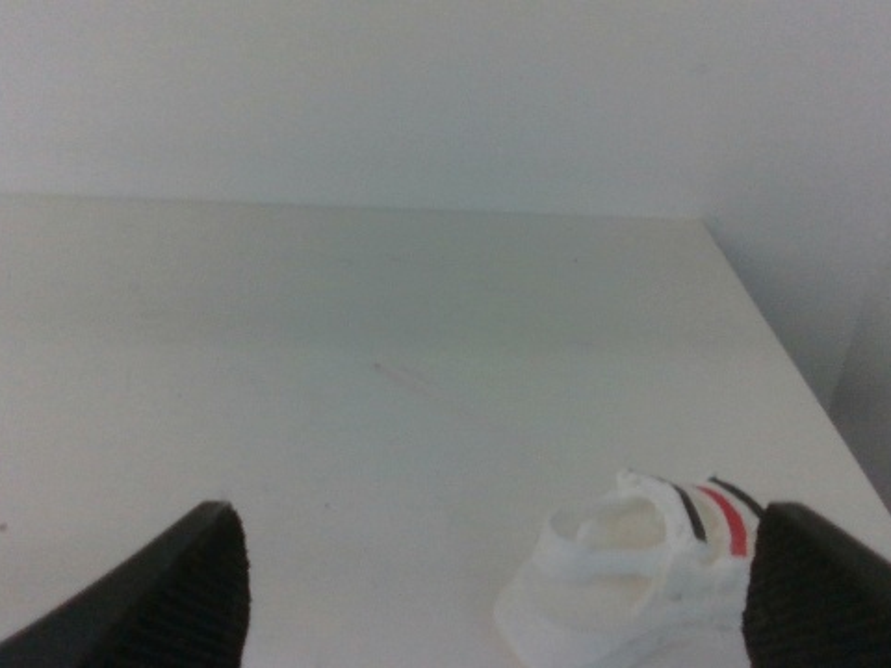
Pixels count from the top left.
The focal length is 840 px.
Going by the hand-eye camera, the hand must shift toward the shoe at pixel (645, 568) down.
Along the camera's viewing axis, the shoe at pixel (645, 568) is 28.7 cm out.
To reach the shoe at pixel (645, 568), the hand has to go right.
